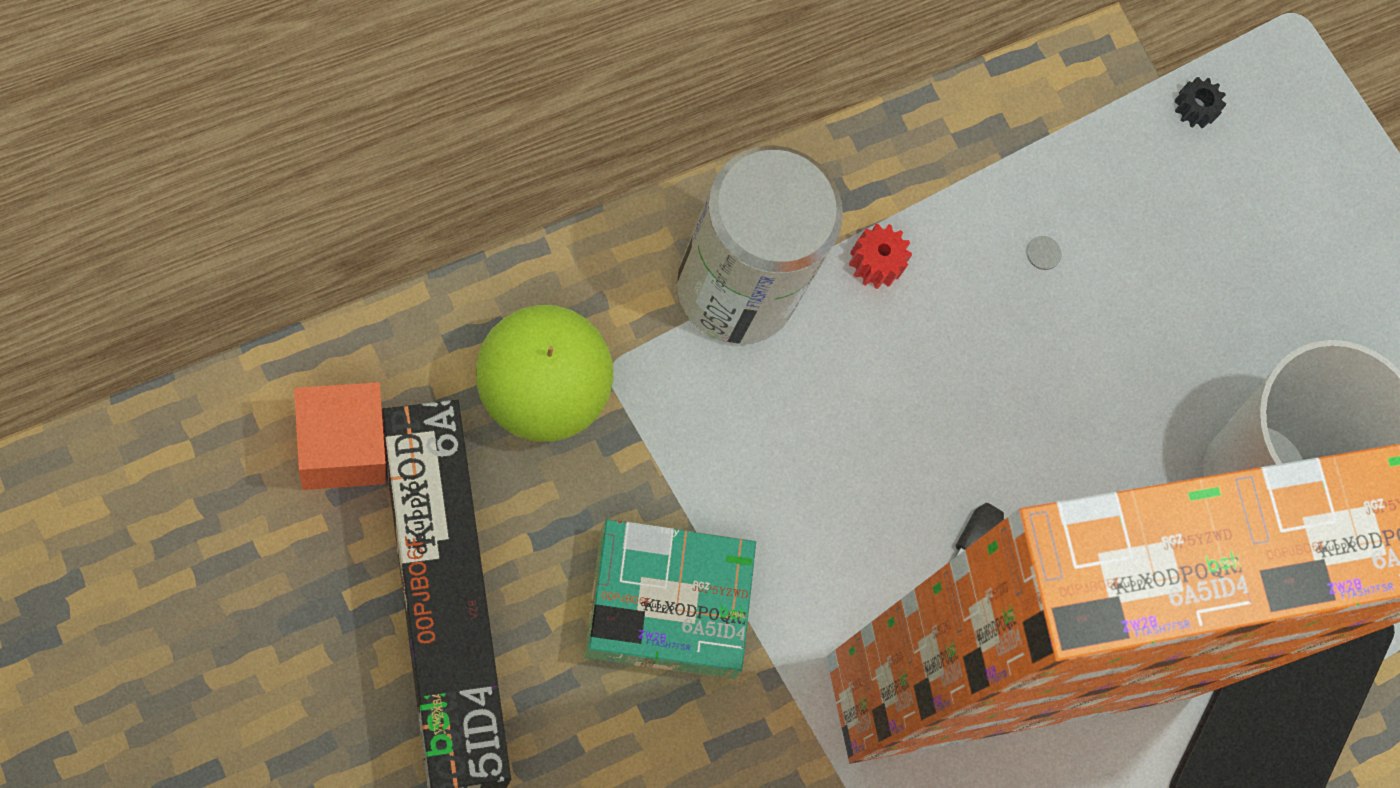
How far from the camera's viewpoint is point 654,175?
6.314ft

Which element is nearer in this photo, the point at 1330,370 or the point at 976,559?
the point at 976,559

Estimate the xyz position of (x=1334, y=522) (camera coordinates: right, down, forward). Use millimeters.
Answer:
(232, 47, 737)

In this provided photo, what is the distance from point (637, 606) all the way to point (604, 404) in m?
0.104

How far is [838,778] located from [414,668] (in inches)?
8.77

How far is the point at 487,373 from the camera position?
1.004 m

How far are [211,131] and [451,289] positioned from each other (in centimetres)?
88.9

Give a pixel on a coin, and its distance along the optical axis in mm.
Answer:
[1043, 253], 1119 mm

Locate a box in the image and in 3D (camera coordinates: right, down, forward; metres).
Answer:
(670, 599), at (-0.015, 0.103, 1.006)

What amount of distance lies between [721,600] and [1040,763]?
0.619 feet

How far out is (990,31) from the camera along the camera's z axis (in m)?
2.023

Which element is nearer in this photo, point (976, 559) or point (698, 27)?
point (976, 559)

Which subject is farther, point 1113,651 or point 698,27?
point 698,27

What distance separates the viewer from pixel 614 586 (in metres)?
1.004

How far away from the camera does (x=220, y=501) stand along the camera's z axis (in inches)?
39.95

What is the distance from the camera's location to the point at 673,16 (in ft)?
6.481

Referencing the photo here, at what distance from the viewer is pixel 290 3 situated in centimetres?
191.9

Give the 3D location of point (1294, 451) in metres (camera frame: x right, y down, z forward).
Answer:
(0.326, 0.032, 1.105)

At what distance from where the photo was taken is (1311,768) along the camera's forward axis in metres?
1.051
